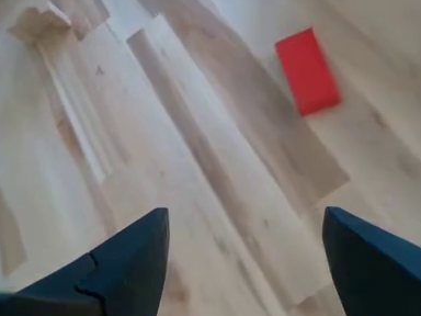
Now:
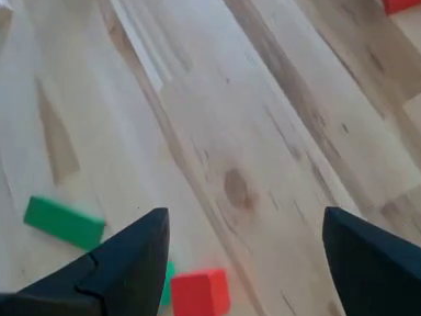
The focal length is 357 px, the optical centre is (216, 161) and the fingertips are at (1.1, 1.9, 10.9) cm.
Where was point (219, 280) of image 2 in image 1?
out of view
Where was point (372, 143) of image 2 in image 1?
[290, 238]
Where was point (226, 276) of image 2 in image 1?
out of view
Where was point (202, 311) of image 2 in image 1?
out of view
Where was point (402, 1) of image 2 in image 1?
[312, 104]
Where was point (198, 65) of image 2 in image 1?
[136, 158]
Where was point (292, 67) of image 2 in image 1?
[218, 163]
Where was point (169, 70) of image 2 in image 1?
[110, 163]
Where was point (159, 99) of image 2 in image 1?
[101, 191]
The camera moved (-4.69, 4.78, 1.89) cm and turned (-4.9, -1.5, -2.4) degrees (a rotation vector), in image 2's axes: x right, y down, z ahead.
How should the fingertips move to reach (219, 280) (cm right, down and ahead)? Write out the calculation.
In image 1: out of view, so can't triangulate
Depth ~ 24.0 cm
Right of the camera = (x - centre x) * depth / focal length = (219 - 216) * 24.0 / 357 = 0.2 cm
Down from the camera = (y - centre y) * depth / focal length = (280 - 161) * 24.0 / 357 = 8.0 cm
From the fingertips = (right, down, depth) - fingertips = (0.2, 8.0, 24.0) - (1.1, 1.9, 10.9) = (-0.9, 6.1, 13.1) cm
Between the fingers? no
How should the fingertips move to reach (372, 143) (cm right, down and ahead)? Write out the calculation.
In image 1: (290, 238)
Lens distortion: small
With the camera's turn undone = (290, 238) rotated by (4.9, 1.5, 2.4) degrees = (296, 210)
Disparity in x = 296 - 372 = -76 px
Pixels from centre = 296 - 216 = 80 px
Depth = (focal length * move right - pixels from centre * move ahead) / disparity = (357 * (-4.69) - 80 * 1.89) / (-76) = (-1674.33 - 151.2) / (-76) = -1825.53 / (-76) = 24.0 cm
Right of the camera = (x - centre x) * depth / focal length = (372 - 216) * 24.0 / 357 = 10.5 cm
Down from the camera = (y - centre y) * depth / focal length = (143 - 161) * 24.0 / 357 = -1.2 cm
From the fingertips = (right, down, depth) - fingertips = (10.5, -1.2, 24.0) - (1.1, 1.9, 10.9) = (9.4, -3.1, 13.1) cm
Between the fingers? no
